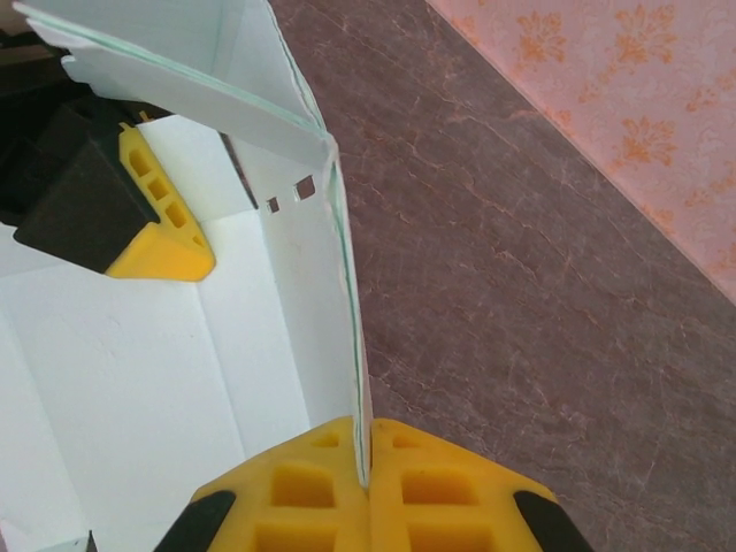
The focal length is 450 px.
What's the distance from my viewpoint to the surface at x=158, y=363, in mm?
The camera is 198 mm from the surface at x=158, y=363.

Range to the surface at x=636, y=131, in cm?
I'd estimate 42.2 cm.

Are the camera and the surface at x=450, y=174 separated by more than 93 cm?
No

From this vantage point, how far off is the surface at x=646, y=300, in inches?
About 16.0 in.

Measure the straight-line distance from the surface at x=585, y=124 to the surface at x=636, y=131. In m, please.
Close to 0.048 m.

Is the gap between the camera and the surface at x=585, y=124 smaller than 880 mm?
Yes

